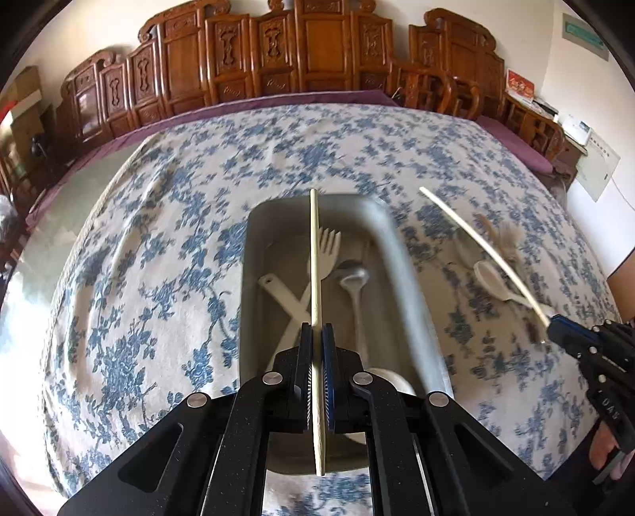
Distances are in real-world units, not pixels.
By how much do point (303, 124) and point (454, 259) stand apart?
15.39 inches

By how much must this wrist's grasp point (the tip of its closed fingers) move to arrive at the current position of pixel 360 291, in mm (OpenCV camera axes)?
(38, -16, 84)

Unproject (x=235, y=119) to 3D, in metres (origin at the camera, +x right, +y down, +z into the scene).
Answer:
(-0.195, -0.359, 0.478)

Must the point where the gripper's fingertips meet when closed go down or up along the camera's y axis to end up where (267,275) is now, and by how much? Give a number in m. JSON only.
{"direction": "up", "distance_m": 0.030}

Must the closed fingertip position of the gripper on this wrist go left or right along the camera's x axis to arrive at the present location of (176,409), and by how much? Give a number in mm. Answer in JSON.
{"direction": "left", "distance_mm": 45}

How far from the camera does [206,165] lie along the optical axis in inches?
13.83

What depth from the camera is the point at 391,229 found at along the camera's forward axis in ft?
0.646

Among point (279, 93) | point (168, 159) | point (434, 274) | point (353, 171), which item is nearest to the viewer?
point (434, 274)

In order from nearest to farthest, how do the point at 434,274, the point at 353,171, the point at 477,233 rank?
the point at 434,274
the point at 477,233
the point at 353,171

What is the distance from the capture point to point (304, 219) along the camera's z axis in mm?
233

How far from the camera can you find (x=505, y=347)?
181 millimetres

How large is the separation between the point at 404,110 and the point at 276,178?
0.474m

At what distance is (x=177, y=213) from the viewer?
11.19 inches

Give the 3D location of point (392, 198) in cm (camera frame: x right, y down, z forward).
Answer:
(9.8, -9.3, 29.7)

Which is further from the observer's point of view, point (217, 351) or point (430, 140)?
point (430, 140)

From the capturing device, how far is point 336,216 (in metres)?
0.231

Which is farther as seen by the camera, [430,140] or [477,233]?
[430,140]

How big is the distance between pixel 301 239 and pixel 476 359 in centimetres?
20.9

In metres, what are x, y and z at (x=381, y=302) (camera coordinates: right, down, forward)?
(0.057, 0.029, 0.210)

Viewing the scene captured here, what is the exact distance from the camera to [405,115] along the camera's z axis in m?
0.500

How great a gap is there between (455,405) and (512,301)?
9.05 inches

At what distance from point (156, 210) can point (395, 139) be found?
0.434 meters

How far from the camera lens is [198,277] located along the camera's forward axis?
22.8 cm

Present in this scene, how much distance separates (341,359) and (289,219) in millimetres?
164

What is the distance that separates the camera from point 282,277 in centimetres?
22.5

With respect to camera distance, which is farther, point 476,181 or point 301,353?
point 476,181

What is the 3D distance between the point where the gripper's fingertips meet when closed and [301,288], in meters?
0.091
